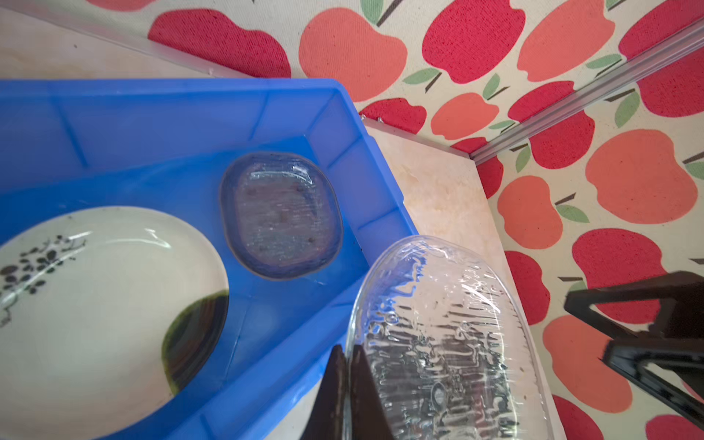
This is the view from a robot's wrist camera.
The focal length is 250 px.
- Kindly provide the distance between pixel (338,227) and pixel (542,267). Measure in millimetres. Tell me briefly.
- It comes to 616 mm.
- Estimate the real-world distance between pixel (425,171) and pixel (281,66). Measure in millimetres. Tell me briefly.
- It comes to 345 mm.
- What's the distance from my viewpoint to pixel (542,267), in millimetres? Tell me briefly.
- It's roughly 636 mm from the lens.
